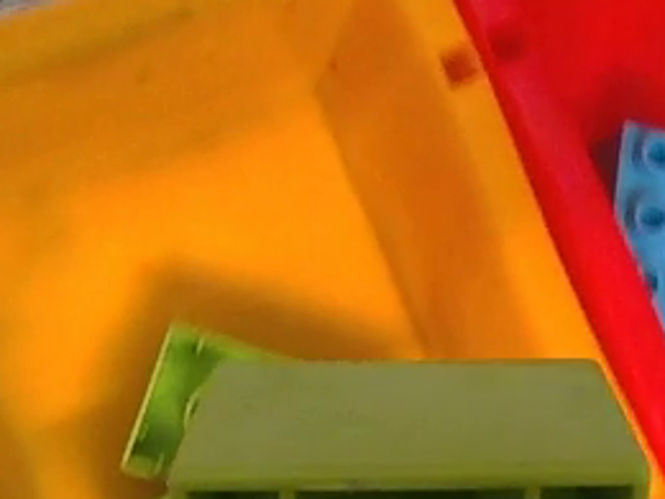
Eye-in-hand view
What's the camera's distance to the surface at (167, 293)? Answer in a sentence.

It's roughly 0.238 m from the lens.

Which is further into the scene, the surface at (257, 441) or the surface at (507, 226)? Answer in a sentence.

It would be the surface at (507, 226).

Pick the farther one: the surface at (49, 198) or the surface at (558, 313). Answer in a sentence.

That would be the surface at (49, 198).

